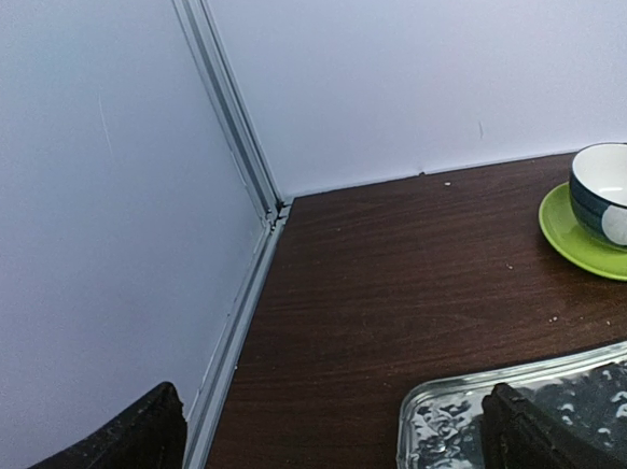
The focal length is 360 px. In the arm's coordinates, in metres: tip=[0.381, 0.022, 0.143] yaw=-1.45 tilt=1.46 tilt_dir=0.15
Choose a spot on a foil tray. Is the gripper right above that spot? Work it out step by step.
Foil tray: pixel (605, 391)
Where the gripper would land: below the image
Offset right in the image ≈ 0.146 m
Offset up in the image ≈ 0.037 m
Image right, in the arm's axes = (cos(yaw), sin(yaw)) = (cos(-1.45), sin(-1.45)) = (0.121, -0.993)
Image up, in the arm's axes = (-sin(yaw), cos(yaw)) = (0.993, 0.121)
Move = offset right * image right + offset up * image up = 0.146 * (0.121, -0.993) + 0.037 * (0.993, 0.121) = (0.054, -0.141) m
Goal = tip + move = (0.381, 0.022) + (0.054, -0.141) = (0.435, -0.119) m
Length of the move = sqrt(0.054^2 + (-0.141)^2) = 0.151 m
Lined up (within 0.02 m)? 0.151 >= 0.02, so no
